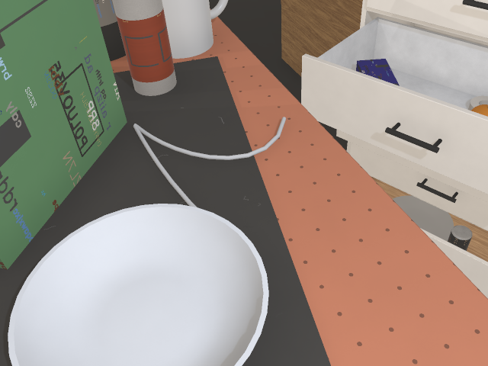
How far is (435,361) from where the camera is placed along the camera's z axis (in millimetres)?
256

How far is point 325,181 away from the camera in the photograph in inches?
14.36

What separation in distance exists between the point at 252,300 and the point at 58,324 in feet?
0.37

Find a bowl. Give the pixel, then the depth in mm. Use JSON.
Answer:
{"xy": [143, 293], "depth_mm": 292}

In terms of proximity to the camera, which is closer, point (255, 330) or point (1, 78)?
point (255, 330)

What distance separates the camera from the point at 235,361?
0.766ft

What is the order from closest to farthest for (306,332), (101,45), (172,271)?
(306,332), (172,271), (101,45)

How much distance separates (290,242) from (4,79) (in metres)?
0.21

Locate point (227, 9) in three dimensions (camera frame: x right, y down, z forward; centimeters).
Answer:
(-9.7, -102.4, 281.3)

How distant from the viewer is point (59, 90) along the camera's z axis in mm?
339

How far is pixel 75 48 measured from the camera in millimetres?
347

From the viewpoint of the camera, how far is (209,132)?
1.367 ft

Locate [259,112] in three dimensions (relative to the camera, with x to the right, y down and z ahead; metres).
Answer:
(0.014, -0.065, 0.437)

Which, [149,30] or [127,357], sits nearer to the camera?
[127,357]

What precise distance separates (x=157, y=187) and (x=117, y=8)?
0.547 ft

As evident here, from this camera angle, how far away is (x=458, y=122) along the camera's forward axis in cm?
84.6

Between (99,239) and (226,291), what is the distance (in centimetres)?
9.0

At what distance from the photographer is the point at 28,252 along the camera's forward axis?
32.8cm
